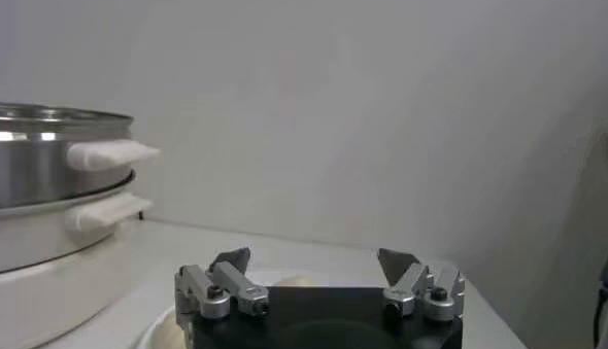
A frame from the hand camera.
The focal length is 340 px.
1. Estimate the distance between the camera and the spot at (x=181, y=197). (in millimetres) Just the number.
677
2. Estimate how far from the lens the spot at (x=140, y=176) is. (in millimetres) Just the number.
681
3. Which is the far one, the spot at (x=128, y=319) or the spot at (x=369, y=249)?
spot at (x=369, y=249)
4. Depth difference? the spot at (x=504, y=36) vs. the spot at (x=40, y=127). (in millimetres) Just the number.
265
5. what is distance of the spot at (x=459, y=102) to the camera
(in millimetres) Just the number.
564
6. Distance from the spot at (x=181, y=197) to the spot at (x=40, y=127) in millimetres? Just the number.
418
7. Say how far the spot at (x=504, y=36) is from the spot at (x=459, y=102). (in millimetres) Just the number.
118
